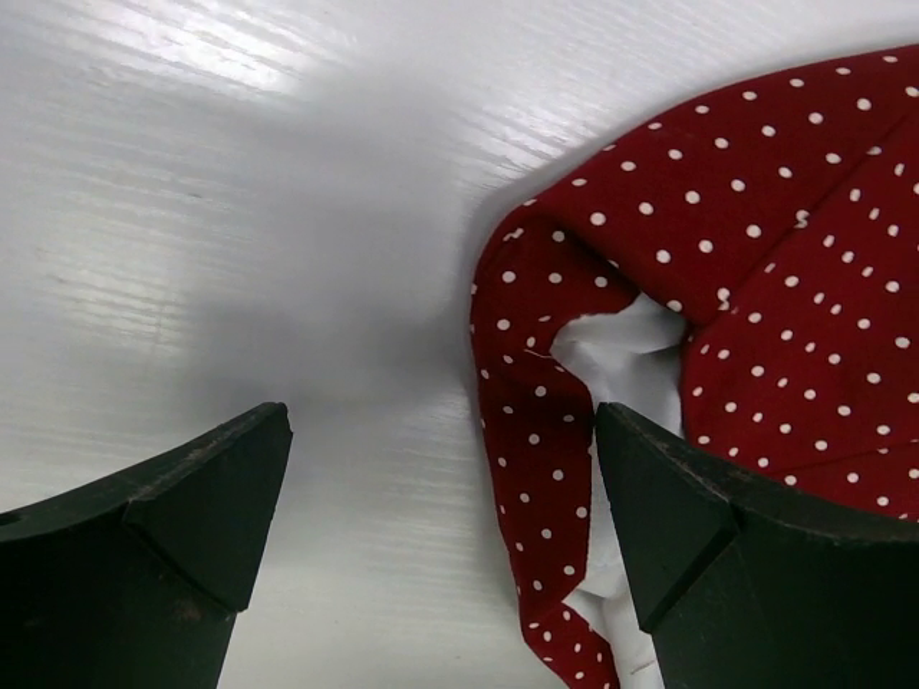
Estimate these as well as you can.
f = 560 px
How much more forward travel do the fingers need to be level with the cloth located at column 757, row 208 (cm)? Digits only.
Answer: 3.7
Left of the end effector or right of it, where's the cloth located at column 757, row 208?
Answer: right
